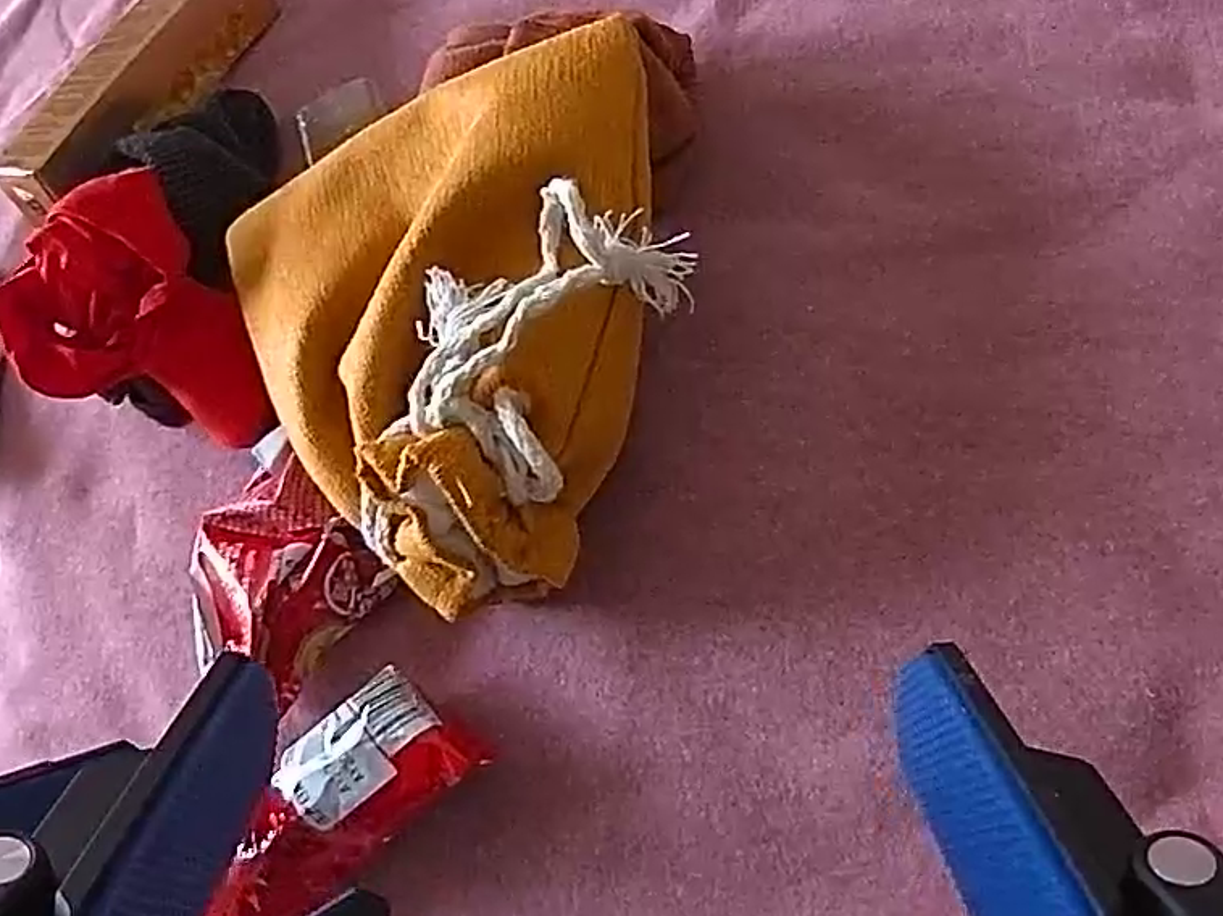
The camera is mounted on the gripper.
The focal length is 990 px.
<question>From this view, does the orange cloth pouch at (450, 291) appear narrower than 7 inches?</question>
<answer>yes</answer>
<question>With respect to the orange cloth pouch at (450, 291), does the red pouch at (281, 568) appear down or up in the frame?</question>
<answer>down</answer>
